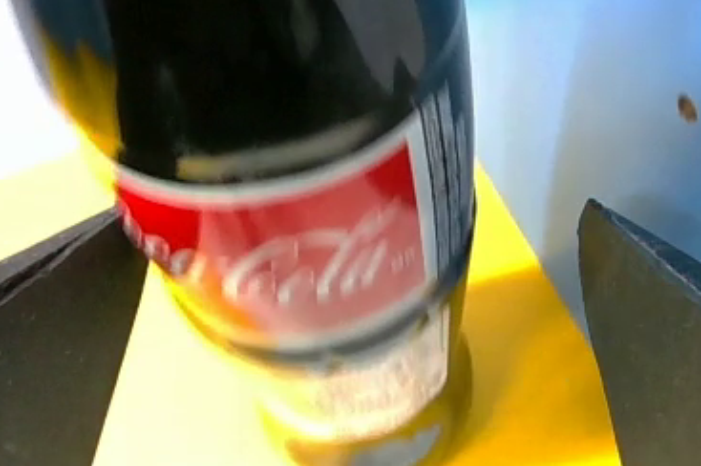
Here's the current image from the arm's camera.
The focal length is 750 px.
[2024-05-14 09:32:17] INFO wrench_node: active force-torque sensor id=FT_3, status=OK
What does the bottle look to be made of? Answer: glass or clear plastic
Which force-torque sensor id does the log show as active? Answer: FT_3
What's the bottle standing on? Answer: a yellow surface
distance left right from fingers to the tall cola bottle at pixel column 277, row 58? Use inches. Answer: Left by 0.3 in
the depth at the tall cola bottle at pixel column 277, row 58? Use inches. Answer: 3.4 in
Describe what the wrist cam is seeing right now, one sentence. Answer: A dark Coca-Cola bottle with a red label stands on a bright yellow surface between two dark gripper fingers, with a pale bluish surface to the right.
